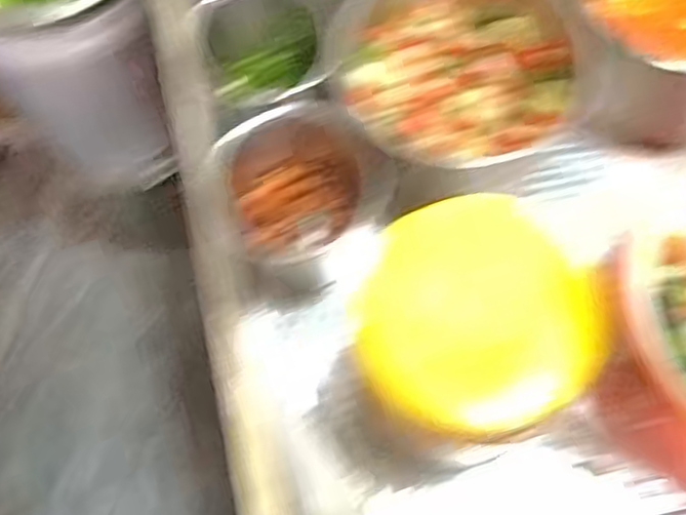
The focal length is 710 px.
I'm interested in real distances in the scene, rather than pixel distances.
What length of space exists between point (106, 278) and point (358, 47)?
0.942 meters

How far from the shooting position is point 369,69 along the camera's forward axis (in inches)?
21.87

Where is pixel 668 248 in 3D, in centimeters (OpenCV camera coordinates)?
(22.3, -0.6, 49.0)

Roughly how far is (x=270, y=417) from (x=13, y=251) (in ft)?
3.405

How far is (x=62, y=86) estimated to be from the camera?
1250 mm

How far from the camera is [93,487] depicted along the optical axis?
4.174ft

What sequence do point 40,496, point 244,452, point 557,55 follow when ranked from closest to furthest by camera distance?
point 244,452 < point 557,55 < point 40,496

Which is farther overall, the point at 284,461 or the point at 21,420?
the point at 21,420

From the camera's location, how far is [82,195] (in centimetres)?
133.2

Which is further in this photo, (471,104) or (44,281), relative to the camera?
(44,281)

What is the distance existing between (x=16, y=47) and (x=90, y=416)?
659 millimetres

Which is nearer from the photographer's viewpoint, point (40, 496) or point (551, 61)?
point (551, 61)

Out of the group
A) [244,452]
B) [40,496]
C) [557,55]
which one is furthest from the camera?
[40,496]

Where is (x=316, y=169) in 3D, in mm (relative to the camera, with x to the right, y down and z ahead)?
(-20, -65, 527)

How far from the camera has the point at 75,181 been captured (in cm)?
132.5

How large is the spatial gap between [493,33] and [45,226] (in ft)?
3.382

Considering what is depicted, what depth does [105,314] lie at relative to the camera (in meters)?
1.348

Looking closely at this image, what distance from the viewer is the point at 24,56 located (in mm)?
1208

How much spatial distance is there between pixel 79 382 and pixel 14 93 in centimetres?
52.8

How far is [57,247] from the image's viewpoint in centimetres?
133.9

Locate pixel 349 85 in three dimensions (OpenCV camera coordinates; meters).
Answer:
(0.005, -0.134, 0.555)

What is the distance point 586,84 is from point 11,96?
103.7cm

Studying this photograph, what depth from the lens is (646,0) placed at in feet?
1.928
